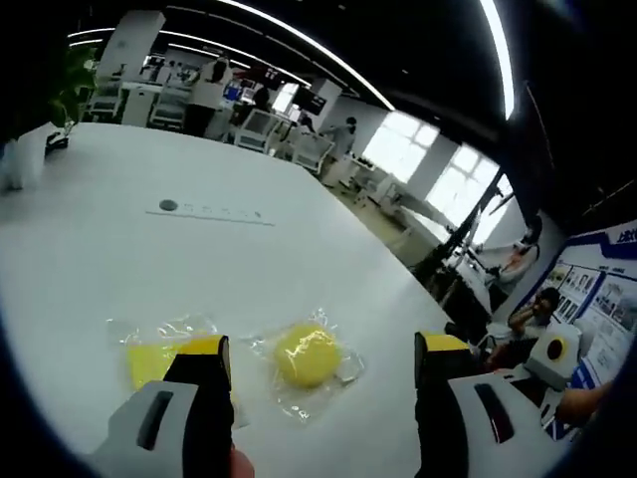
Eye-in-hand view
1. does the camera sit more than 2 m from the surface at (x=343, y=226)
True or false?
False
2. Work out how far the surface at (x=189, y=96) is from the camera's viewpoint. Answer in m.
1.766 m
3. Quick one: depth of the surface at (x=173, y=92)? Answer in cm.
167.4 cm
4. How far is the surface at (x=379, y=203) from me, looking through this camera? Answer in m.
4.728 m
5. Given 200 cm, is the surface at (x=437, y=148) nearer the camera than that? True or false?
False
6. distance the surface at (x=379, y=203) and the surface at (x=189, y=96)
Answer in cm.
430.6 cm
